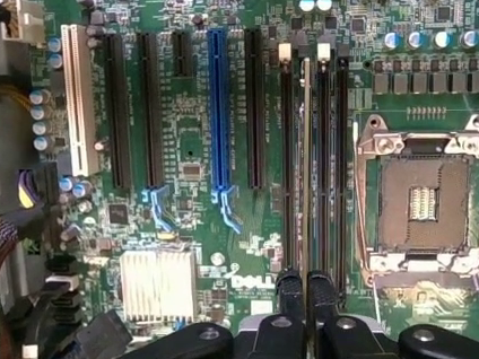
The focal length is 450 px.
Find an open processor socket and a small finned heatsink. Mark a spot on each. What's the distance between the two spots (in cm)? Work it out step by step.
Open processor socket: at (424, 203), depth ≈ 25.5 cm
Small finned heatsink: at (157, 283), depth ≈ 26.8 cm
Offset in the image plane ≈ 16.4 cm
Depth offset = 26.8 - 25.5 = 1.3 cm
Total distance = √(offset in the image plane² + depth offset²) = √(16.4² + 1.3²) = 16.5 cm
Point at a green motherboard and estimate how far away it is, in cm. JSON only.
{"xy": [188, 145], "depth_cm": 26.4}
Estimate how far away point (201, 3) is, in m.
0.25
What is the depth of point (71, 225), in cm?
27.8
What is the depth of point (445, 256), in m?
0.26
